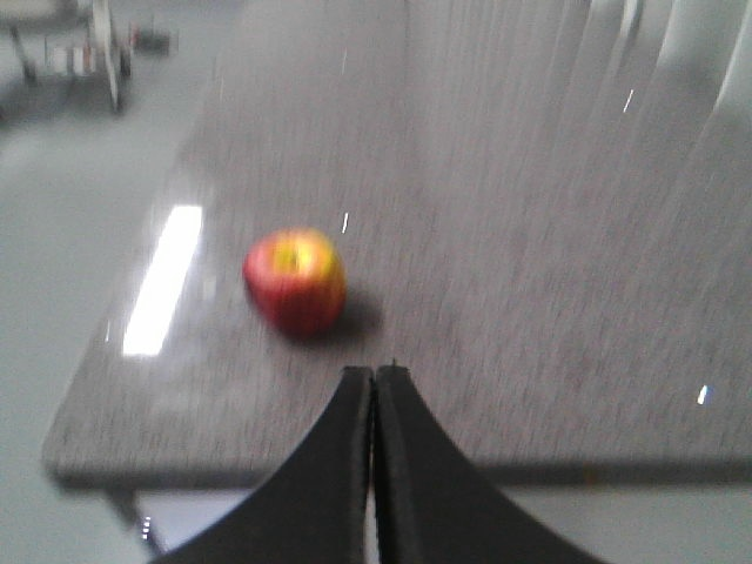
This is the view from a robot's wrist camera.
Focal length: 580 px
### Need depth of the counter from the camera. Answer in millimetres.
599 millimetres.

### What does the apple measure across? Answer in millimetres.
69 millimetres.

